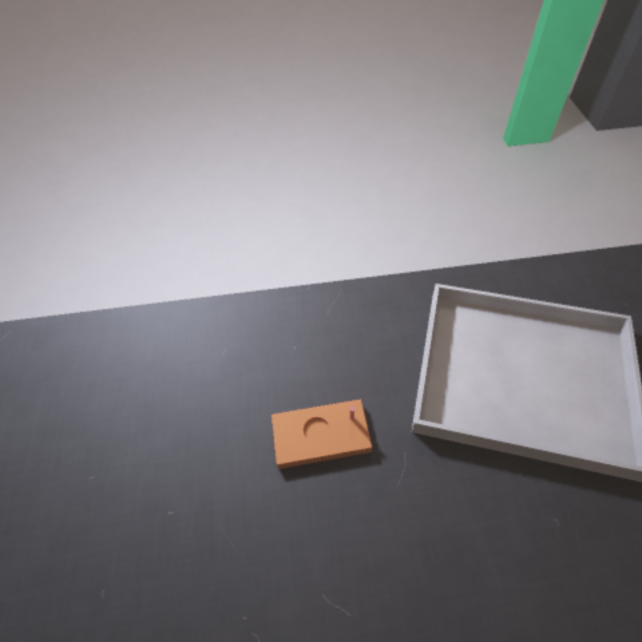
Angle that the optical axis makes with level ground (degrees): 54
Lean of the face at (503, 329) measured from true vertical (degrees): 90
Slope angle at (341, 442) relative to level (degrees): 0
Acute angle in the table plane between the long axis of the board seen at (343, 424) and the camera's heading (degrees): 85
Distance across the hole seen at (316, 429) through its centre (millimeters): 24
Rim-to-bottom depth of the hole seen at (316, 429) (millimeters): 4
